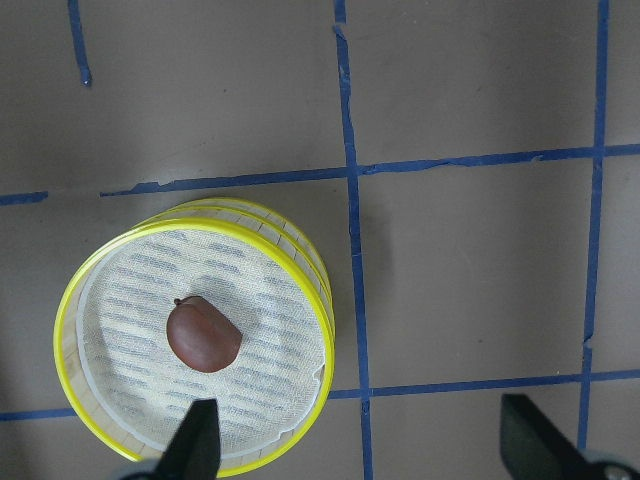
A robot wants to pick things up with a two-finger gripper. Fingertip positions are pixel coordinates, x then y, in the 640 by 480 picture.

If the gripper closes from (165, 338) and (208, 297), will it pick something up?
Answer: Yes

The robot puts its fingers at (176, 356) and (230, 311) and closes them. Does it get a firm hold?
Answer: Yes

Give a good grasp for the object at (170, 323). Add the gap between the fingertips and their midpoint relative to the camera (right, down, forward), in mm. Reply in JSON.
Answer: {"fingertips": [[171, 300], [234, 365]], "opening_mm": 76, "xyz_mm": [-99, 78, 387]}

